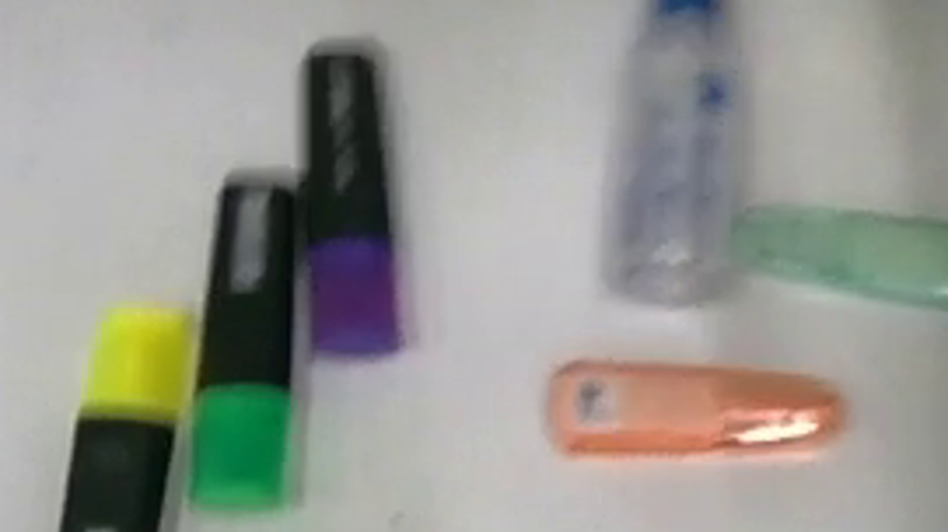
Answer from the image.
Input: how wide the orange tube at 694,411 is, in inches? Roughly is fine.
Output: 1 in
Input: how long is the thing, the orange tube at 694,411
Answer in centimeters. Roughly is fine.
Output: 9 cm
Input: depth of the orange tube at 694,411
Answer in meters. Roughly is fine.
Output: 0.40 m
